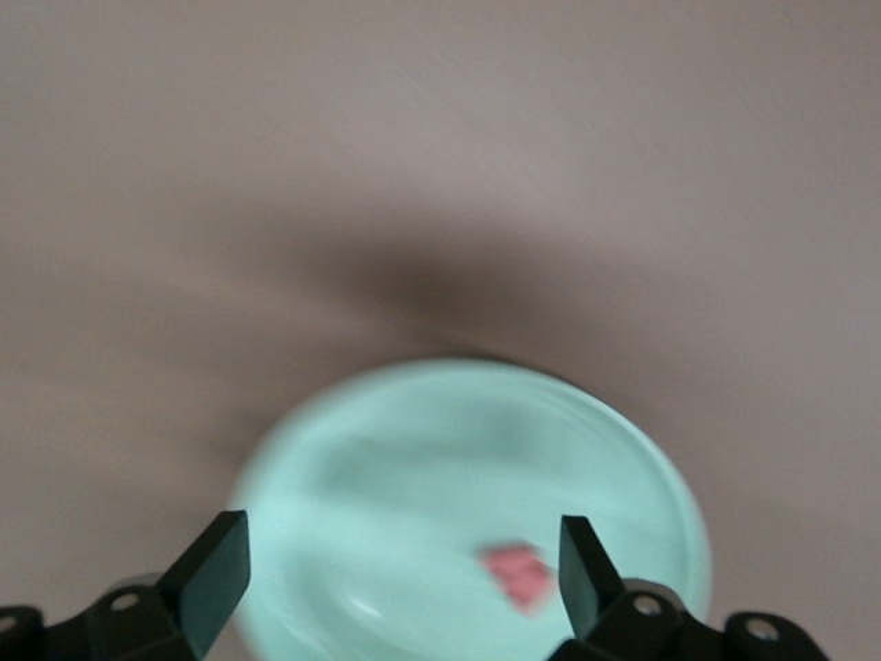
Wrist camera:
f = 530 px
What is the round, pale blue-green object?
A plate or shallow dish
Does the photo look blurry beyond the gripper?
Yes, everything beyond the gripper looks blurry.
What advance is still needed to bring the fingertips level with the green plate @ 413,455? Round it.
7 cm.
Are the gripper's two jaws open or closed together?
The gripper's jaws are open, with a wide gap between them.
